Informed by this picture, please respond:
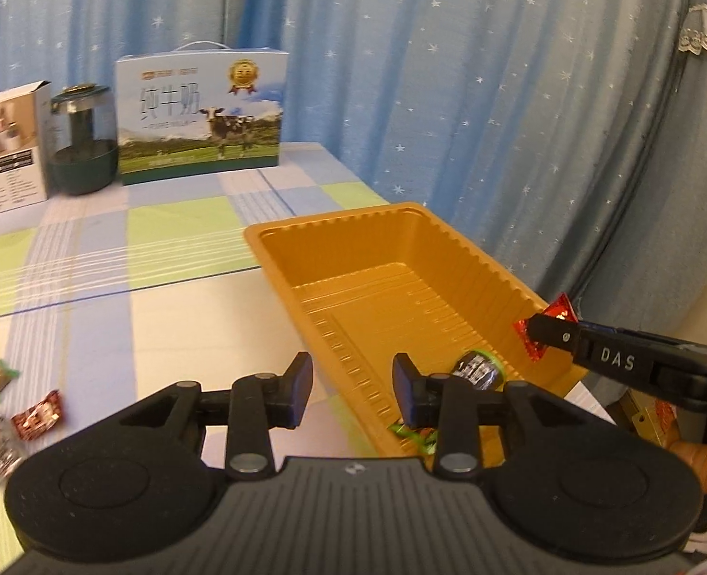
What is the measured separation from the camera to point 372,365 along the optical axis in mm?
302

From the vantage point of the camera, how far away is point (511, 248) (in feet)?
3.508

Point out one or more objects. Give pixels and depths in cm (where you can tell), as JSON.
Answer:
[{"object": "white box", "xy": [11, 147]}, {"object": "red candy wrapper", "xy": [553, 313]}, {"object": "milk carton box", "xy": [201, 114], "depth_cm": 47.0}, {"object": "orange tray", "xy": [364, 277], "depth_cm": 39.2}, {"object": "dark green jar", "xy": [81, 152], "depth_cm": 40.7}]

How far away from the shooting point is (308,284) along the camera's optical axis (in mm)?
366

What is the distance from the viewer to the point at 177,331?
0.951 ft

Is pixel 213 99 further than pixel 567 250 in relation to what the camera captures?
No

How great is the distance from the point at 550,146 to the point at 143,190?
1005 mm

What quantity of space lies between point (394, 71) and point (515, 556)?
85.1cm

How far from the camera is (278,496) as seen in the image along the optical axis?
0.172 feet

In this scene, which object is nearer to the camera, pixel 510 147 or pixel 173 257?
pixel 173 257

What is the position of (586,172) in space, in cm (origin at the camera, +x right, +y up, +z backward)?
(68.0, 32.7, -84.4)

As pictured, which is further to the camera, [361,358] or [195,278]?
[195,278]

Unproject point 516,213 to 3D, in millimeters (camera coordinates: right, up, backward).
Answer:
(502, 225, -1009)

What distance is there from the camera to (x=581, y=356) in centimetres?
15.3

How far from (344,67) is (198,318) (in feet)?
2.096

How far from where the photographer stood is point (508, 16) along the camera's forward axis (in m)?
0.639

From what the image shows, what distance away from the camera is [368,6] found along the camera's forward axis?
0.586 meters

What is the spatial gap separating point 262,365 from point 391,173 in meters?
0.700
